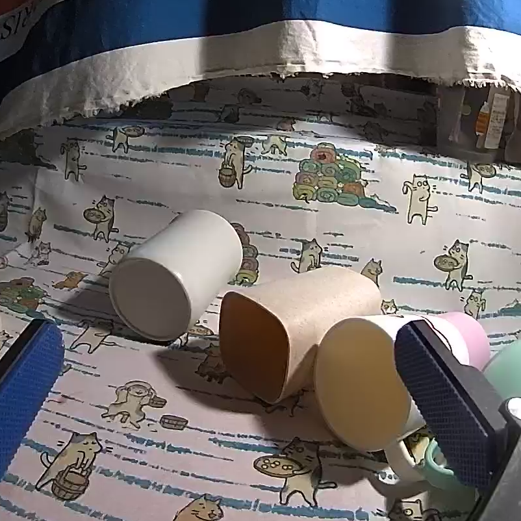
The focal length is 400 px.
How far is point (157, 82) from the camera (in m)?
0.344
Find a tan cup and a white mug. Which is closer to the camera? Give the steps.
Tan cup: pixel (292, 330), depth ≈ 22.1 cm
White mug: pixel (175, 282), depth ≈ 28.0 cm
Depths: 22.1 < 28.0
Closer to the camera: tan cup
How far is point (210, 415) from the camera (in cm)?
22.8
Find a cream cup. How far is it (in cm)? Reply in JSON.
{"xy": [364, 382], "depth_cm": 19.5}
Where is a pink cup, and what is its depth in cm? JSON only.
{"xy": [468, 337], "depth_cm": 21.3}
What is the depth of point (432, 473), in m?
0.148
